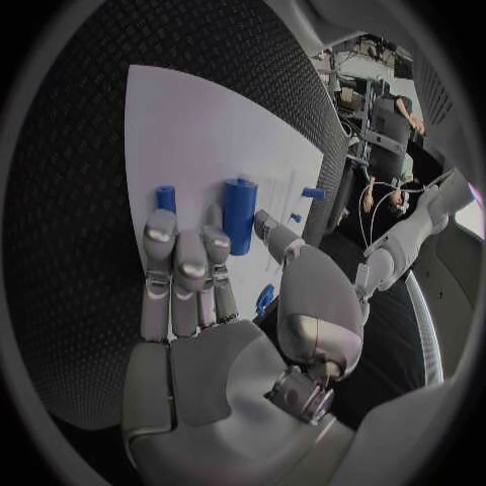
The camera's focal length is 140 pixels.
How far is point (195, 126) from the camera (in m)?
0.091
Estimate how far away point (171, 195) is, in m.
0.087
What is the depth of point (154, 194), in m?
0.091
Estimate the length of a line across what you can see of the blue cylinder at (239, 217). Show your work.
Physical span ≈ 2.8 cm
Edges: (223, 216), (252, 218)
Apparent span = √((252 − 223)² + (218 − 216)²) = 29 px
